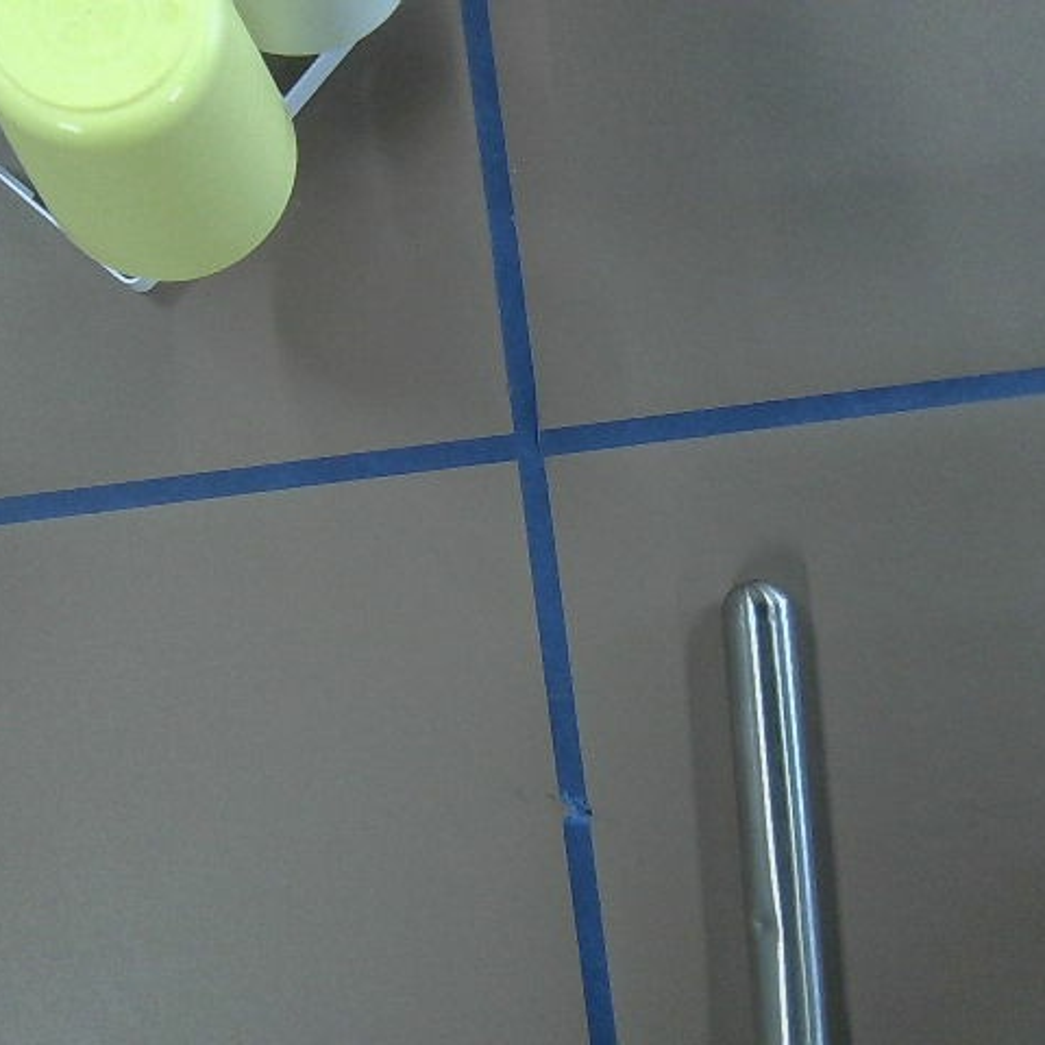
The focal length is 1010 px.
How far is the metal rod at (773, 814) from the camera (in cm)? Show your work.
Real size: about 2.4 cm
Opposite edges: (742, 817), (811, 811)
Size in the image = sqrt((811 - 742)^2 + (817 - 811)^2) = 69 px
Distance from the camera = focal length * real size / size in the image = 1010 * 2.4 / 69 = 35.1 cm
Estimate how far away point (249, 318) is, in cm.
37.4
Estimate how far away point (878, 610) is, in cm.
36.9
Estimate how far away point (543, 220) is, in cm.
37.1
